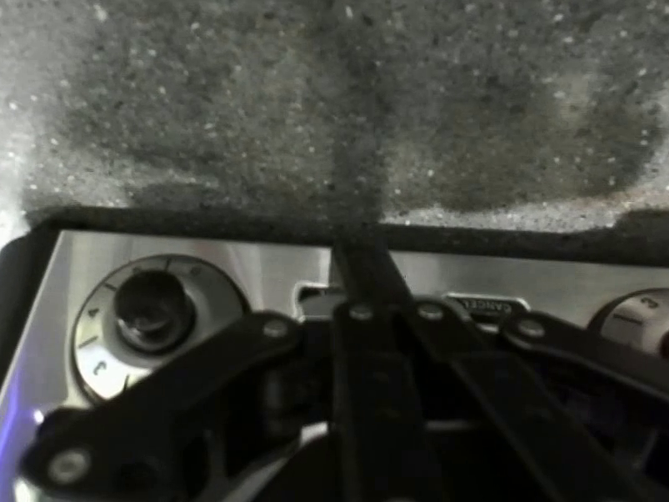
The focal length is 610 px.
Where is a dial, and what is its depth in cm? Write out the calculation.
Location: (156, 312)
Opposite edges: (73, 359), (217, 268)
Apparent size = √((217 − 73)² + (359 − 268)²) = 170 px
Actual size ≈ 4.6 cm
Depth = focal length × actual size ÷ apparent size = 610 × 4.6 ÷ 170 = 16.5 cm
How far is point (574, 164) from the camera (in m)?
0.170
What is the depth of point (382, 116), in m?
0.162
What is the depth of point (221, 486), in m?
0.107
